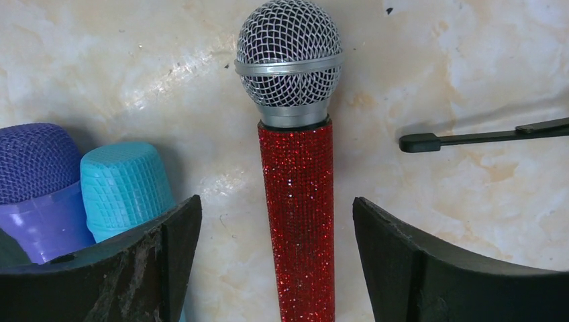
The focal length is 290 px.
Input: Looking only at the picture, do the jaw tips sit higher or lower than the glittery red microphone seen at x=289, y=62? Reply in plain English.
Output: In the picture, the jaw tips appear lower than the glittery red microphone seen at x=289, y=62.
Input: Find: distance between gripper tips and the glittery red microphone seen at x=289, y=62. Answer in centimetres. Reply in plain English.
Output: Looks like 6.9 centimetres.
